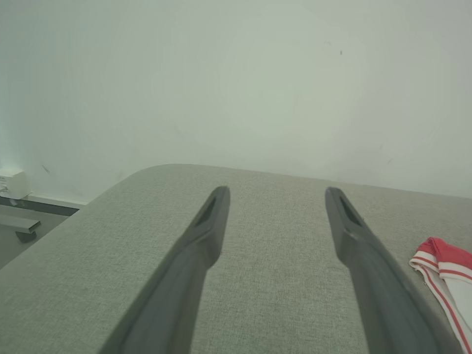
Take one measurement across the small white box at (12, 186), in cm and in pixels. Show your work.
Actual size ~ 11.7 cm
Edge pixels: (6, 167), (17, 199)
Apparent size = sqrt((17 - 6)**2 + (199 - 167)**2) = 34 px
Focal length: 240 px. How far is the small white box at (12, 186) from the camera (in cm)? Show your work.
Distance = focal length * actual size / apparent size = 240 * 11.7 / 34 = 82.6 cm
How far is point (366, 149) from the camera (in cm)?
63.0
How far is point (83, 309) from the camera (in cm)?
21.4
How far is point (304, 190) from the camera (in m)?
0.429
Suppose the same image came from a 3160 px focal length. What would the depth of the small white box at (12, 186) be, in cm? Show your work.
Distance = focal length * actual size / apparent size = 3160 * 11.7 / 34 = 1087.4 cm
